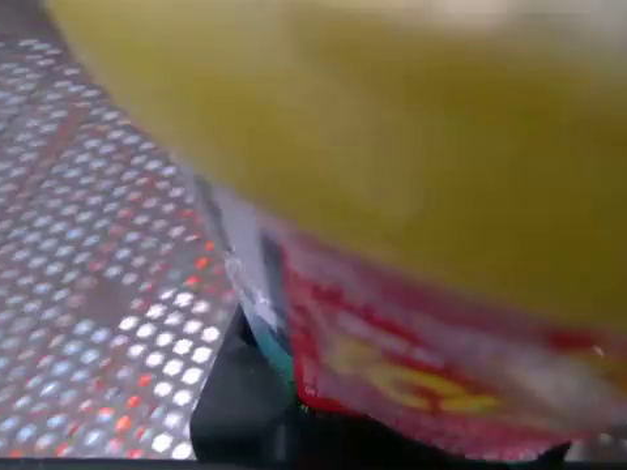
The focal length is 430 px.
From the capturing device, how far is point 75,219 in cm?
26.2

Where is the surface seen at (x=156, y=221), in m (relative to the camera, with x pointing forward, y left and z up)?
(0.264, 0.095, 0.009)

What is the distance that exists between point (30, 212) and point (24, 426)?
4.82 inches

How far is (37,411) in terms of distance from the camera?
0.239 metres

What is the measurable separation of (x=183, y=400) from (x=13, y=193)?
0.166 meters

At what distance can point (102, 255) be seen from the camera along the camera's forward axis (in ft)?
0.841

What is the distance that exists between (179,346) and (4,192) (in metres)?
0.149

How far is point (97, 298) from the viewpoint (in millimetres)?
251

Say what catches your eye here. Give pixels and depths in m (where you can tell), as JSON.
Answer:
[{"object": "basket floor", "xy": [45, 261], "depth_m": 0.258}, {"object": "chip can", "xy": [425, 170]}]

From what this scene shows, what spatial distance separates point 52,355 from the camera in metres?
0.245

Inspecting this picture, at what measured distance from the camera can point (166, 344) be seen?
0.795 ft

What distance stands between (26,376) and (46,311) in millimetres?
37

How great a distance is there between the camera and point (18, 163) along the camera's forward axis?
27.8 cm

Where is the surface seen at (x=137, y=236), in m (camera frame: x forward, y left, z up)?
(0.259, 0.104, -0.001)

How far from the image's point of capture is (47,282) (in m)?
0.255
